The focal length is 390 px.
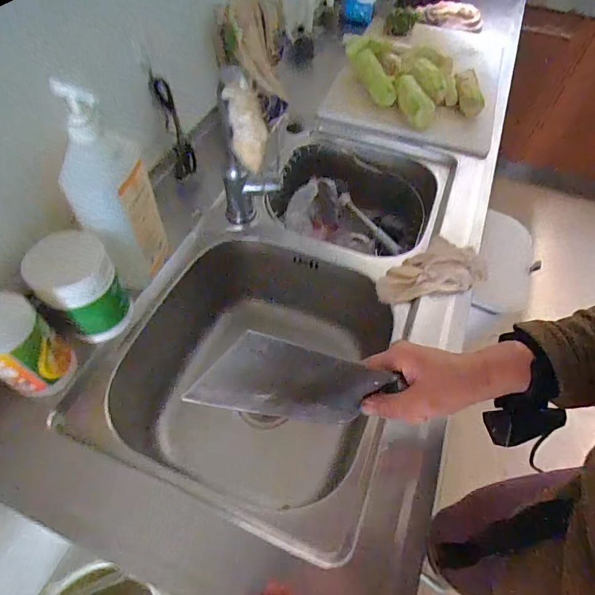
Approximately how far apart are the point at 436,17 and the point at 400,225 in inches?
28.32

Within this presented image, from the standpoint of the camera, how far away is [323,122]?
2.722 feet

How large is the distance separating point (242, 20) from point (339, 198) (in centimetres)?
37.2

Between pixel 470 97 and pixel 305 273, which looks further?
pixel 470 97

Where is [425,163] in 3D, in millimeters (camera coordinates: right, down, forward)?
(268, -279, 820)

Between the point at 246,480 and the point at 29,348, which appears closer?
the point at 29,348

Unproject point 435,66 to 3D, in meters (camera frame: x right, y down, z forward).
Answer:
(0.290, -0.486, 0.829)

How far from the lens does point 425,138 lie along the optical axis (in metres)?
0.80

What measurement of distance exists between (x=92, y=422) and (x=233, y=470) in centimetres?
23.0

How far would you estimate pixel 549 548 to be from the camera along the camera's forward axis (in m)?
0.30

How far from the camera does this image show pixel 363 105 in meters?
0.85

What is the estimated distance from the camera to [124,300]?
0.52 metres

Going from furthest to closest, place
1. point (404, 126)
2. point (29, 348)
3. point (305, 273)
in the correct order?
point (404, 126) > point (305, 273) > point (29, 348)

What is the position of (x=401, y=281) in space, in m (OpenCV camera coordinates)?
(0.162, -0.025, 0.613)

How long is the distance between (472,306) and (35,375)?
65.0 cm

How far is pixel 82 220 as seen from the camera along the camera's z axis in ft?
1.53

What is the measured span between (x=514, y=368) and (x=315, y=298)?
0.44 metres

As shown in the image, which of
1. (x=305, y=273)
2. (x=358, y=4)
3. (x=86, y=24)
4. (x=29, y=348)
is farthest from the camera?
(x=358, y=4)

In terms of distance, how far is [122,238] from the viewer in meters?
0.49

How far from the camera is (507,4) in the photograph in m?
1.21

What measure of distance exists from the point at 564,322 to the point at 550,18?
1.55 m

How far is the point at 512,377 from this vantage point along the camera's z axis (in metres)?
0.33

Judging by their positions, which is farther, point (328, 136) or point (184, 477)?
point (328, 136)
